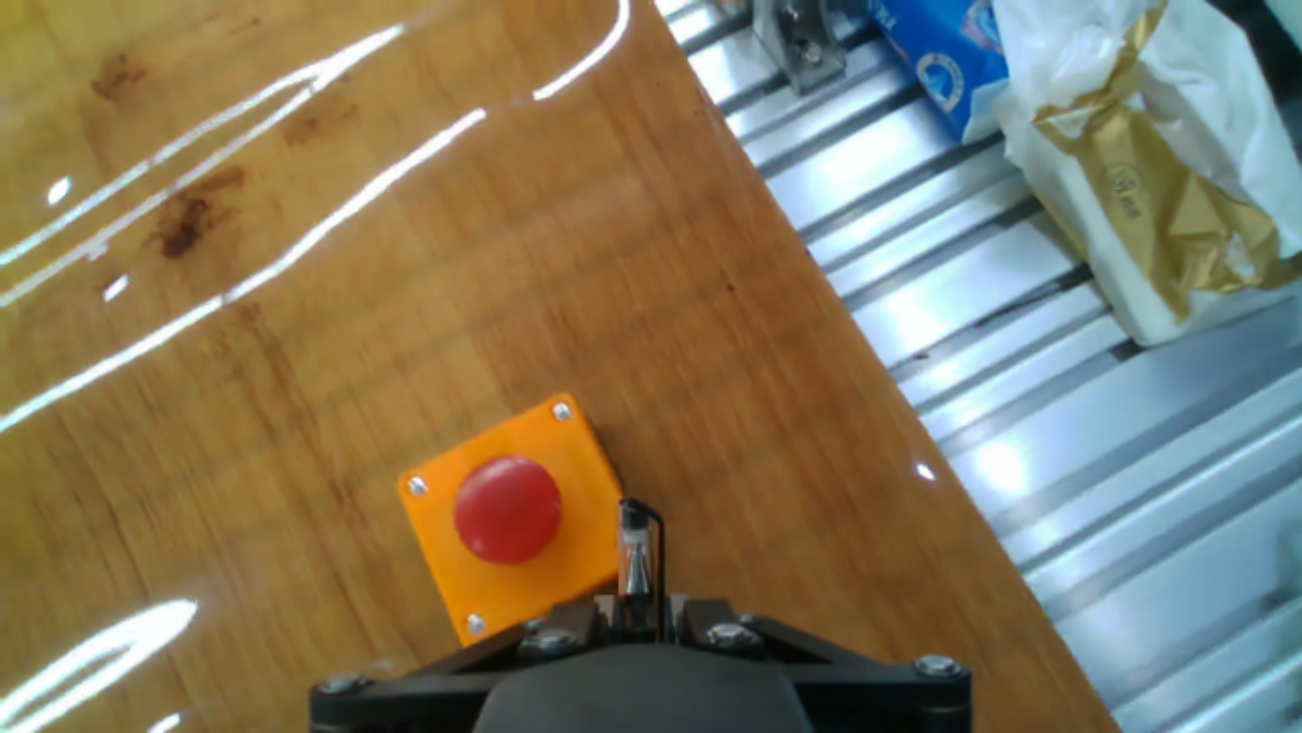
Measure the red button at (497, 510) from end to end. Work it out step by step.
Actual size: about 3.8 cm
Edges: (454, 510), (560, 510)
Size in pixels = 560 - 454 = 106 px
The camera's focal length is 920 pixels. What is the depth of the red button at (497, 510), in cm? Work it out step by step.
Distance from the camera = focal length * actual size / size in pixels = 920 * 3.8 / 106 = 33.0 cm
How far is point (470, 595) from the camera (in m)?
0.347
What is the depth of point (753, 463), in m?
0.417
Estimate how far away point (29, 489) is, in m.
0.443
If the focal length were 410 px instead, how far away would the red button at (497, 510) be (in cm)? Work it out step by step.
Distance from the camera = focal length * actual size / size in pixels = 410 * 3.8 / 106 = 14.7 cm
